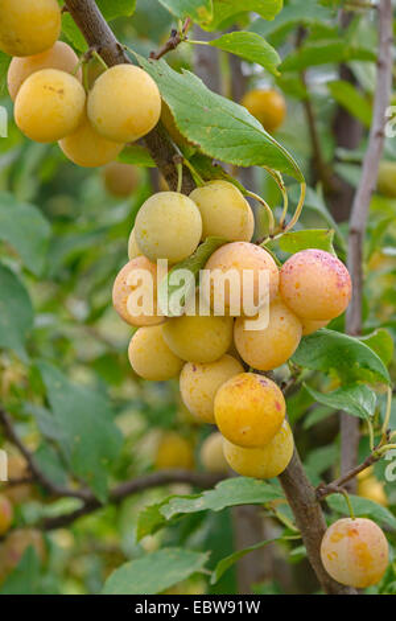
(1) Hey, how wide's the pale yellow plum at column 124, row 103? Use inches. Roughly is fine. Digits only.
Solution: 1
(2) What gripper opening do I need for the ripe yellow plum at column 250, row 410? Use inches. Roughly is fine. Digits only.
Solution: 1
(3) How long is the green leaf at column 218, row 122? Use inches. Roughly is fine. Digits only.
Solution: 3
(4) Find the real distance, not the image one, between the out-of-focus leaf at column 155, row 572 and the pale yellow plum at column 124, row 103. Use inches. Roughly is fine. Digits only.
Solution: 11
